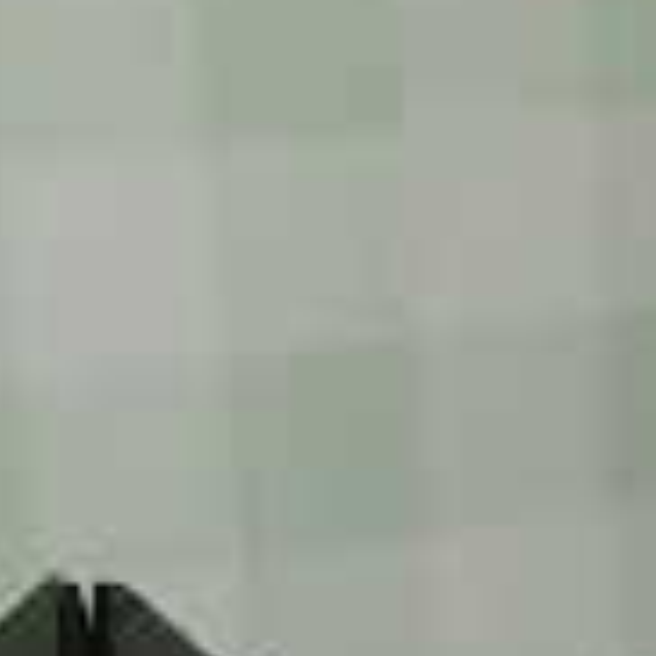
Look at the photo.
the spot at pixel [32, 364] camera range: 31 cm.
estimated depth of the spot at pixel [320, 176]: 33 cm.
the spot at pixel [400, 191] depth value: 33 cm.
